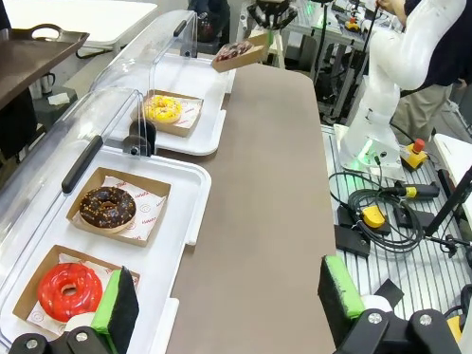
> What width must the gripper clear to close on the chocolate donut at (107,208) in centimetres?
About 9.0 centimeters across.
> what is distance of the red-glazed donut at (63,303) to the camera
[centimetres]
40.6 centimeters.
> For the brown cardboard box at (27,301) and the chocolate donut at (107,208), whose distance to the camera is larger?
Farther: the chocolate donut
> What is the Euclidean distance between the chocolate donut at (107,208) and the red-glazed donut at (63,303) in centimetres?
17.9 centimeters or so.
